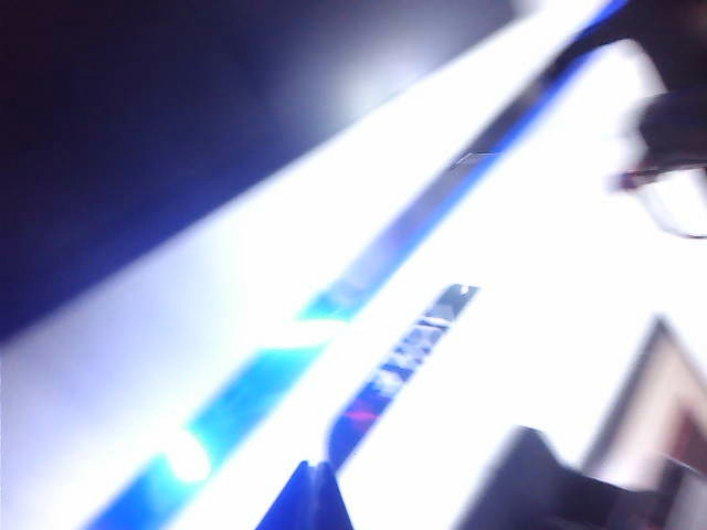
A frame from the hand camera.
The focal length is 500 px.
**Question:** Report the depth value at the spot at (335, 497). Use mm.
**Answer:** approx. 83 millimeters

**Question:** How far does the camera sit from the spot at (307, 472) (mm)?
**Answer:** approx. 91 millimeters

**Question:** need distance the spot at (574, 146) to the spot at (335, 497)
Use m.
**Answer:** approx. 0.35 meters

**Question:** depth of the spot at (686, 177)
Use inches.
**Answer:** approx. 17 inches

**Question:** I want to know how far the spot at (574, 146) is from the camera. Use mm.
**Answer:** approx. 369 millimeters

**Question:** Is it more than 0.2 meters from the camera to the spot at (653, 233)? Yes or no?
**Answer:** yes

